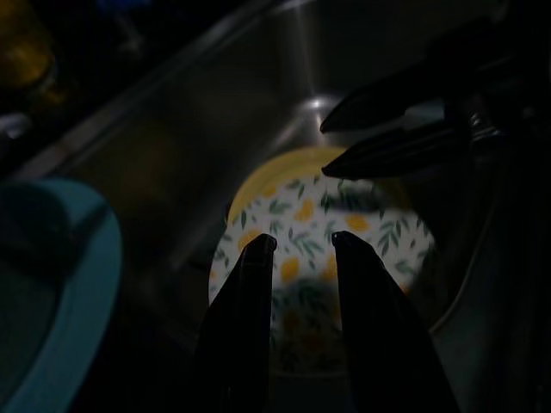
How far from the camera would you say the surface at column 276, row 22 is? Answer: Close to 40.4 cm.
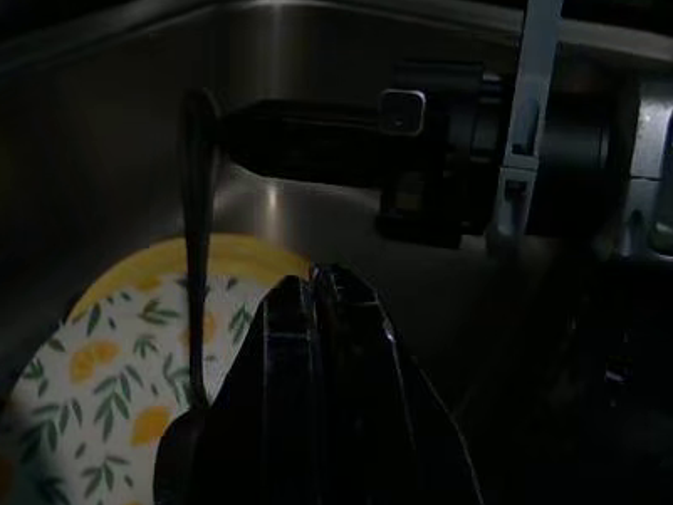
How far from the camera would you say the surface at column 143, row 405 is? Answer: Close to 31.0 cm.
